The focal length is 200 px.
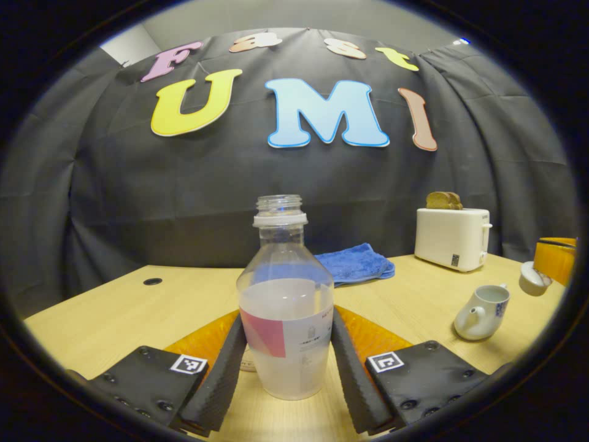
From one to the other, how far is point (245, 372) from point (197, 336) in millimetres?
146

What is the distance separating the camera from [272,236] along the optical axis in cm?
10.2

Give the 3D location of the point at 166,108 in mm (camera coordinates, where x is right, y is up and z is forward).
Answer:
(-449, 466, 482)

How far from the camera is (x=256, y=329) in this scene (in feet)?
0.299

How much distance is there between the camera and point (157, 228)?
523 mm

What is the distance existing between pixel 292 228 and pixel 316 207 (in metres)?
0.435

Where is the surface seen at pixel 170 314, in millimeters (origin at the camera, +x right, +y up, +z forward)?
(-232, -200, 277)

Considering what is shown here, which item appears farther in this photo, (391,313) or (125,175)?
(125,175)

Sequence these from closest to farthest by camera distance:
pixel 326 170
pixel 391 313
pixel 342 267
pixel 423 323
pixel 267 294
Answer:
pixel 267 294, pixel 423 323, pixel 391 313, pixel 342 267, pixel 326 170

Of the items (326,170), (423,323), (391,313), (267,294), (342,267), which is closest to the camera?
(267,294)

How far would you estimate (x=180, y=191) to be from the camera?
51.2 centimetres

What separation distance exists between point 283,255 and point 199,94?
725 mm

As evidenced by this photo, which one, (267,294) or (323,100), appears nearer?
(267,294)

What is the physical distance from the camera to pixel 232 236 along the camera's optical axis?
21.17 inches

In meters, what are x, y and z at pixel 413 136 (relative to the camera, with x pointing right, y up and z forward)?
(0.416, 0.330, 0.526)

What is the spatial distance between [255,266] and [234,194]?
1.499 feet

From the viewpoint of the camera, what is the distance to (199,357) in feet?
0.204

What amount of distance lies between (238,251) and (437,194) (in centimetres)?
60.6

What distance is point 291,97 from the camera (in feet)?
1.619

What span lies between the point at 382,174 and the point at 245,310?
561 mm

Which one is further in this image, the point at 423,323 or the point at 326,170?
the point at 326,170

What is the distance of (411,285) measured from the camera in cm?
34.6

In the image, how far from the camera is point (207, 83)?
0.487m
